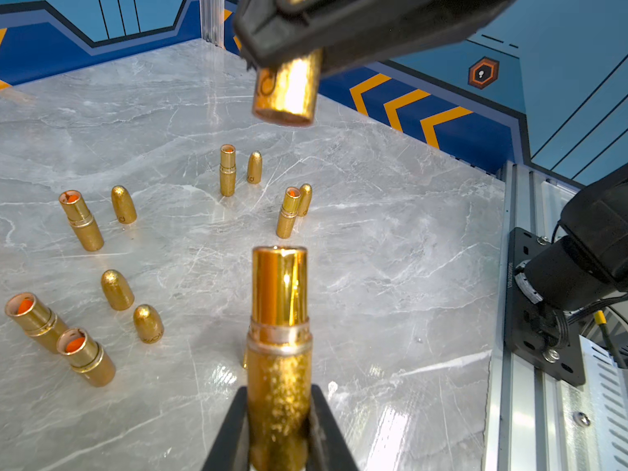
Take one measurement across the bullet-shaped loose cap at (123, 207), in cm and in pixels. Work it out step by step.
Real span: about 4.0 cm
Edge pixels: (117, 185), (129, 224)
Span in the image = sqrt((129 - 117)^2 + (224 - 185)^2) = 41 px
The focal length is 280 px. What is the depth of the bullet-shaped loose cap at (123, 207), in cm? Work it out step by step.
Distance from the camera = focal length * real span / span in the image = 280 * 4.0 / 41 = 27.3 cm
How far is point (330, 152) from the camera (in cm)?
45.0
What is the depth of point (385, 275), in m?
0.316
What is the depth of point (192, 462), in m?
0.189
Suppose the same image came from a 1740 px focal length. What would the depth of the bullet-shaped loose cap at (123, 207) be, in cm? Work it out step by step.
Distance from the camera = focal length * real span / span in the image = 1740 * 4.0 / 41 = 169.8 cm
